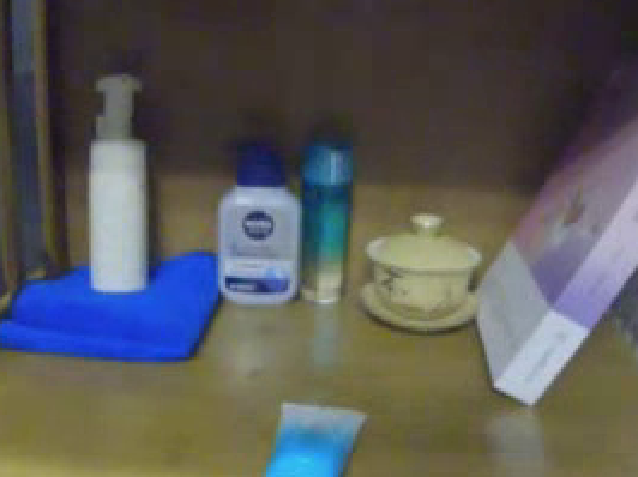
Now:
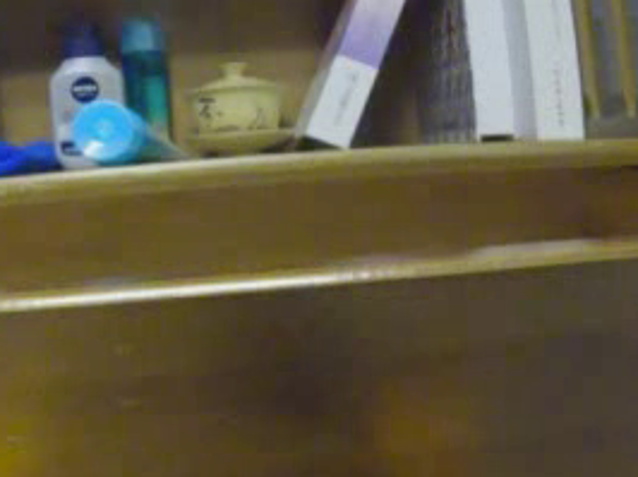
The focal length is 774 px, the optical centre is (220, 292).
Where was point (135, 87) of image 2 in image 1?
[313, 218]
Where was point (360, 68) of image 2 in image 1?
[572, 327]
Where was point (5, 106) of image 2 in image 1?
[169, 213]
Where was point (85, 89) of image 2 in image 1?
[257, 224]
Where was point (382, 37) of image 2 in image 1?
[606, 294]
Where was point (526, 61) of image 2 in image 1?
out of view
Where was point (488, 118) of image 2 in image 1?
out of view
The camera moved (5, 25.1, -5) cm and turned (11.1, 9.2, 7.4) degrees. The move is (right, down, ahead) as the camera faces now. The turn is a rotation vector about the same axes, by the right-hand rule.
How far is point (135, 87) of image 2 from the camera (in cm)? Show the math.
Same point in image 1: (313, 218)
Lens distortion: too large to triangulate
Estimated depth ≈ 64.2 cm
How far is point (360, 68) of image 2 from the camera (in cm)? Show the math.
Same point in image 1: (572, 327)
Lens distortion: too large to triangulate
Estimated depth ≈ 48.6 cm
